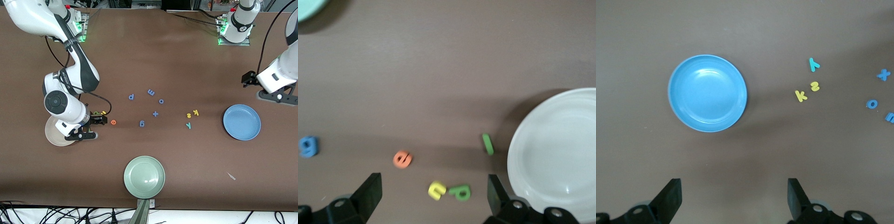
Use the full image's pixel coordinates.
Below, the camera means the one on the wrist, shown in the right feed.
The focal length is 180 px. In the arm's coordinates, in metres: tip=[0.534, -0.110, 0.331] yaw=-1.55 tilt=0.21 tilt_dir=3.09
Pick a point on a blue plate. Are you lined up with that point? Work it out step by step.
Blue plate: at (708, 93)
Going straight down, the gripper lands at: (743, 102)
Error right in the picture ≈ -0.095 m
Error up in the picture ≈ 0.022 m
Picture right, in the arm's axes = (cos(yaw), sin(yaw)) = (cos(-1.55), sin(-1.55)) = (0.021, -1.000)
Picture up, in the arm's axes = (-sin(yaw), cos(yaw)) = (1.000, 0.021)
Move = error right * picture right + error up * picture up = -0.095 * (0.021, -1.000) + 0.022 * (1.000, 0.021) = (0.020, 0.095) m
Target = tip + move = (0.534, -0.110) + (0.020, 0.095) = (0.554, -0.015) m
Distance to move = sqrt(0.020^2 + 0.095^2) = 0.097 m
Lined up (within 0.02 m)? 0.097 >= 0.02, so no
